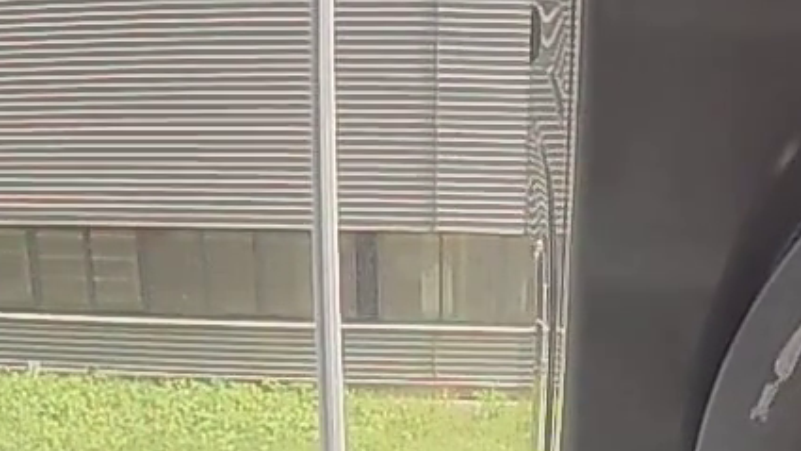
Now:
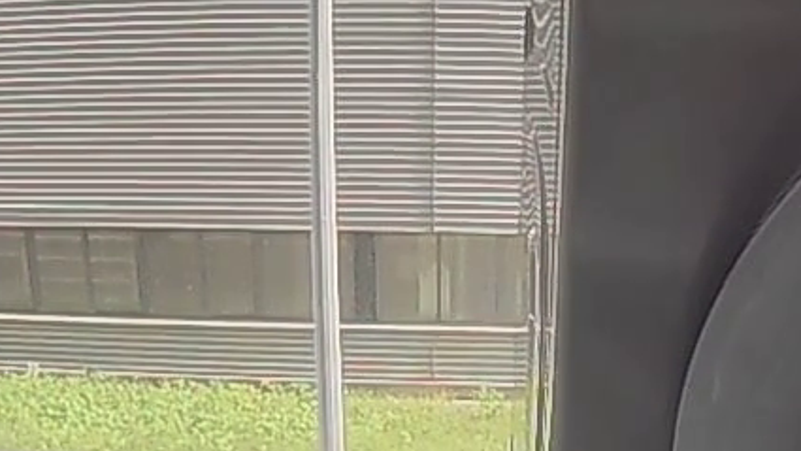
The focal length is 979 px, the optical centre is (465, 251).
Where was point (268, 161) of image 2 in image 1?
[268, 160]
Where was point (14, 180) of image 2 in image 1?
[10, 181]
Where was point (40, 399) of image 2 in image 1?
[40, 398]
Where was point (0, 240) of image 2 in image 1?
[0, 238]
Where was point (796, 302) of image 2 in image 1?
out of view
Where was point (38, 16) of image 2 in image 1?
[33, 9]
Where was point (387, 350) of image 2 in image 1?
[390, 350]
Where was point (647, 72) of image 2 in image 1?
[666, 75]
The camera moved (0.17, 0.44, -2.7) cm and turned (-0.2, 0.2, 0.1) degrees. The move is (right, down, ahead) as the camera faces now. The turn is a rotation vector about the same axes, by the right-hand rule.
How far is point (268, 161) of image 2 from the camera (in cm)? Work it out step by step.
Match in image 1: (268, 160)
Lens distortion: small
With the camera's turn undone = (268, 160) rotated by (0.2, -0.2, -0.1) degrees = (264, 157)
Parallax in x = 264 - 268 = -4 px, too small to triangulate
Depth by eye ≈ 113.2 cm
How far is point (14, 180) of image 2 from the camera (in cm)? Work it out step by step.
Match in image 1: (10, 181)
Lens distortion: too large to triangulate
Depth by eye ≈ 114.2 cm
